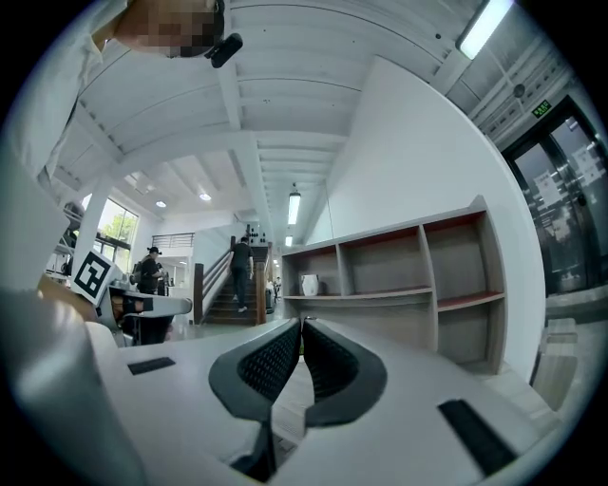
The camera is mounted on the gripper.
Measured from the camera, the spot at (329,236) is 243 cm away.
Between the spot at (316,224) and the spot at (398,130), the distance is 264 cm.
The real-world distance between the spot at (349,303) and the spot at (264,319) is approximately 263 cm.
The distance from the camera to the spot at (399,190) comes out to 84 cm.
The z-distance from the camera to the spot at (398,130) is 73 cm.
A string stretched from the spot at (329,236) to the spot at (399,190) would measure 163 cm.
